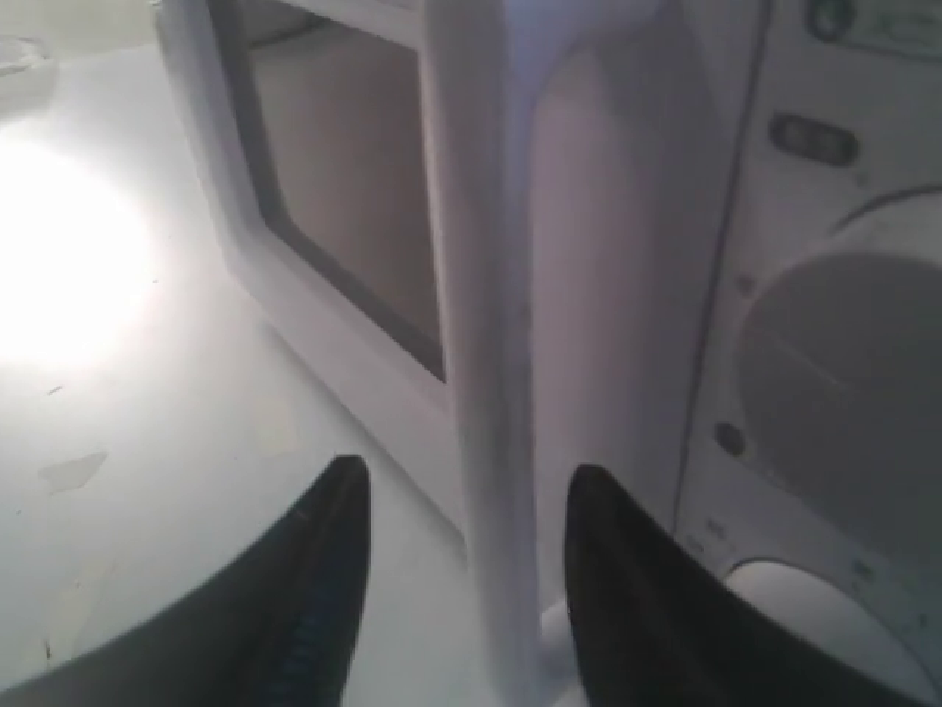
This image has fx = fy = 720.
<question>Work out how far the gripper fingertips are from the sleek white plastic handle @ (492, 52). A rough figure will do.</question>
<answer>approx. 3 in</answer>
